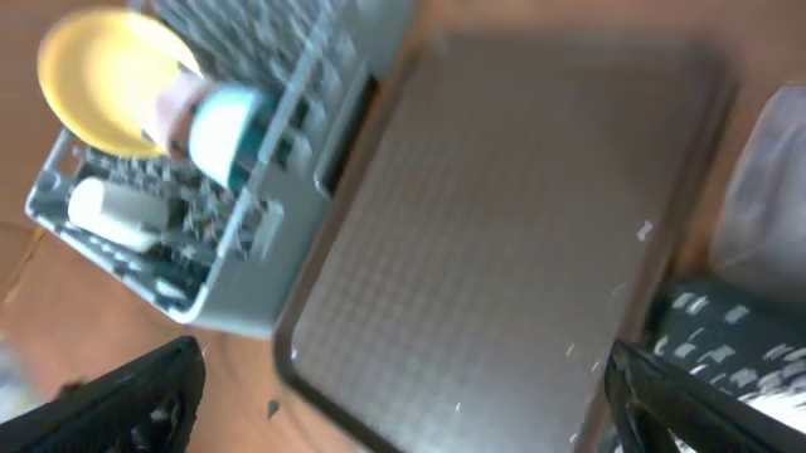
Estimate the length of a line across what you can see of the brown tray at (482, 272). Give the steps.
True span ≈ 30.2 cm
Opposite edges: (348, 170), (651, 295)
Apparent span = √((651 − 348)² + (295 − 170)²) = 328 px
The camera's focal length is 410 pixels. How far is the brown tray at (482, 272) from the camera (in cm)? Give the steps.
Depth = focal length × true span ÷ apparent span = 410 × 30.2 ÷ 328 = 37.8 cm
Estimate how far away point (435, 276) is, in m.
0.37
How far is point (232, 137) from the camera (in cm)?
39.9
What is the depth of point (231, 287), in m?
0.38
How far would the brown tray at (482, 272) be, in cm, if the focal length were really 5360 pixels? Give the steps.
Depth = focal length × true span ÷ apparent span = 5360 × 30.2 ÷ 328 = 493.5 cm
